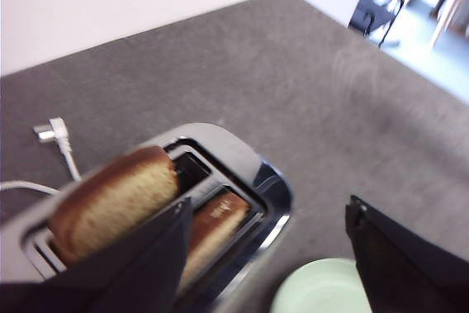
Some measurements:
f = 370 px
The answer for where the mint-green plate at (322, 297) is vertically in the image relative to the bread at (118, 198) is down.
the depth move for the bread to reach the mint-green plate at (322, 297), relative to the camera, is farther
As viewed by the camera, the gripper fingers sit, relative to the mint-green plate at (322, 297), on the left.
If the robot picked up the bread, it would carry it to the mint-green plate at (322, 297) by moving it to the right in the frame.
